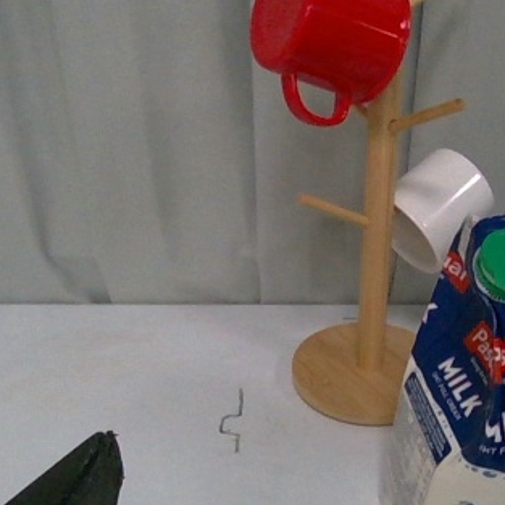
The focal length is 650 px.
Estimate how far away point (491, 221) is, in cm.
29.2
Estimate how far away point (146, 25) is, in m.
0.458
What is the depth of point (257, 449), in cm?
45.9
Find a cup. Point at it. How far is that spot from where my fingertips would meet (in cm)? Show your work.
Where the fingertips would meet: at (369, 439), depth ≈ 10.2 cm
Cup: at (329, 28), depth ≈ 34.4 cm
Ahead = object depth − fingertip depth = 34.4 − 10.2 = 24.2 cm
Right of the fingertips ≈ 0.0 cm
Down from the fingertips ≈ -16.9 cm
Distance = √(ahead² + right² + down²) = √(24.2² + 0.0² + (-16.9)²) = 29.5 cm
